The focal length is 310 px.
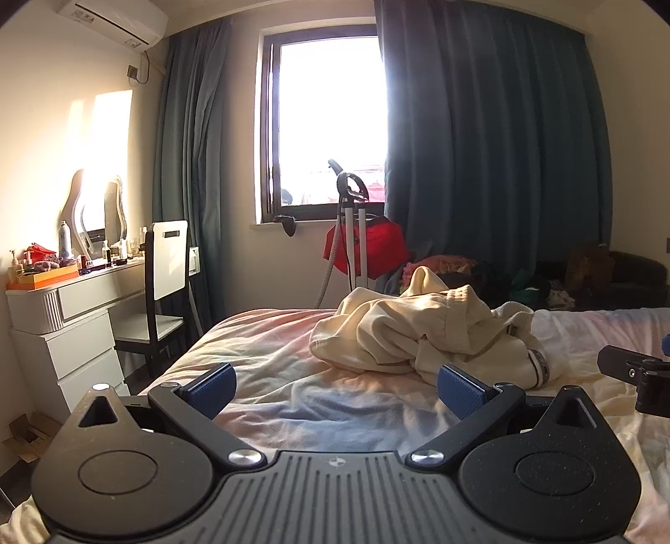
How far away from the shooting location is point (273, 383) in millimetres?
500

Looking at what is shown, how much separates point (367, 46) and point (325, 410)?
2.15m

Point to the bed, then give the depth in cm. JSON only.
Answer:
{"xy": [272, 356], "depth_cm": 57.3}

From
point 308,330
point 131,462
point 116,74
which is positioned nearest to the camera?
point 131,462

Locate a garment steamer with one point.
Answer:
[362, 240]

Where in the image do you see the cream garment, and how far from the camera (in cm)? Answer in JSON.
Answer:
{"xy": [423, 334], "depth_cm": 51.6}

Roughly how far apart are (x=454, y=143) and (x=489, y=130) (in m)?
0.24

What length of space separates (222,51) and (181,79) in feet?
1.12

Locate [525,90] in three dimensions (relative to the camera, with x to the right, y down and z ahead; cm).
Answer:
(114.1, -120.9, 134.4)

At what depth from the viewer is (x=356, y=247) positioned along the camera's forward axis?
1.44 metres

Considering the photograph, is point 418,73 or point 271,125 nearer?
point 418,73

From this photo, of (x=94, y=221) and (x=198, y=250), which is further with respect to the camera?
(x=198, y=250)

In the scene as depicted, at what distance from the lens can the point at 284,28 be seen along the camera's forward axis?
156.5 cm

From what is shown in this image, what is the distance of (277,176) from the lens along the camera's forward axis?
190.3 cm

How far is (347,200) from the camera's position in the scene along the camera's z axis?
48.67 inches

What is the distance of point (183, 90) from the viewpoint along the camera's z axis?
1595 mm

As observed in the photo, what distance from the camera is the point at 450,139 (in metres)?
1.51

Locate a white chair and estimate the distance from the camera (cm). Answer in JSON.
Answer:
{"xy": [167, 268], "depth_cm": 129.1}

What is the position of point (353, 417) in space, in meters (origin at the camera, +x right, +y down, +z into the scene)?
(0.023, 0.179, 0.414)

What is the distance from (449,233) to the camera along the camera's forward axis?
1.65 metres

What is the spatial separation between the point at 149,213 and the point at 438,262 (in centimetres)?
182.1
